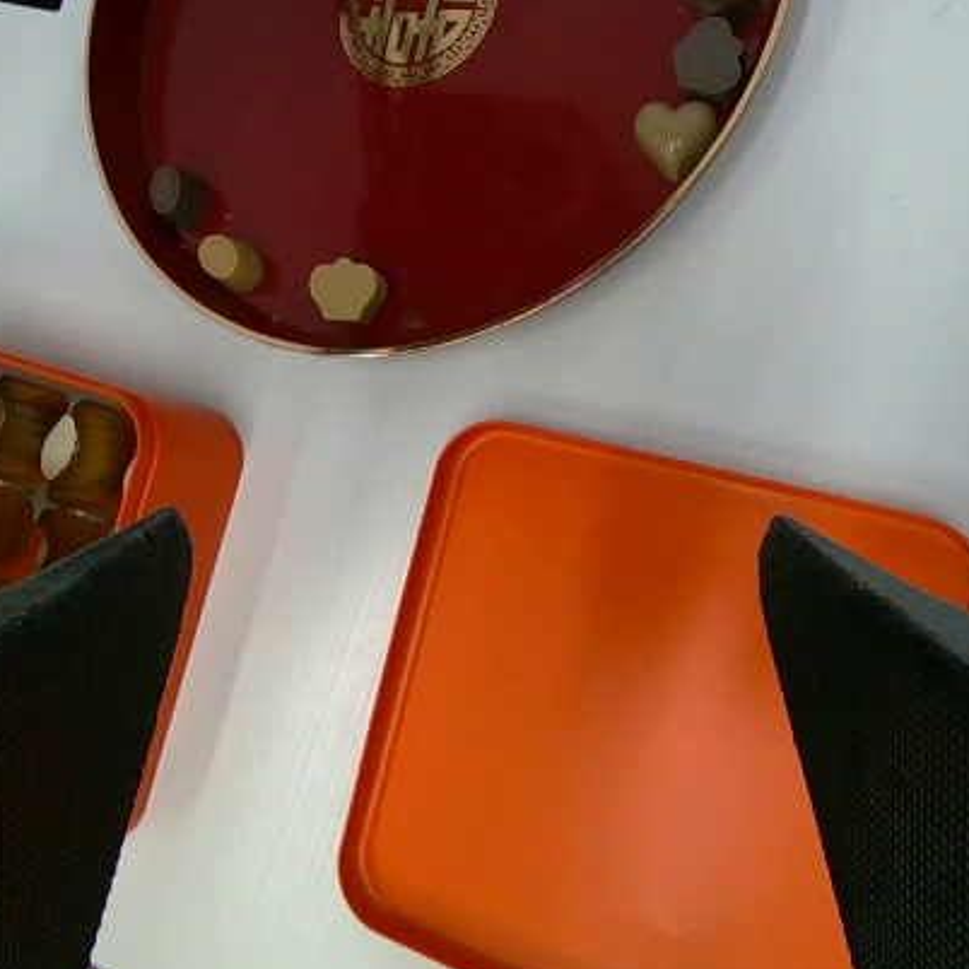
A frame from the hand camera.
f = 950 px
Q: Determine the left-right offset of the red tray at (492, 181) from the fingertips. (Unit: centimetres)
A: 0.4 centimetres to the right.
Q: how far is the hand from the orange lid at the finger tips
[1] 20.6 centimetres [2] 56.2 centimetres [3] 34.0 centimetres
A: [1]
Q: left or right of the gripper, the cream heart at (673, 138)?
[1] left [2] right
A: [2]
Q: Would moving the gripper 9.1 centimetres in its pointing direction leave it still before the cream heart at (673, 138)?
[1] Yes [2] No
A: [1]
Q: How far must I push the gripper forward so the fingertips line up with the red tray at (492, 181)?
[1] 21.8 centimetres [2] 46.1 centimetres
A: [1]
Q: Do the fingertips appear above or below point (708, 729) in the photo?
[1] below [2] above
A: [2]
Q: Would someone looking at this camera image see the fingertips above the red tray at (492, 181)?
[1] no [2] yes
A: [1]
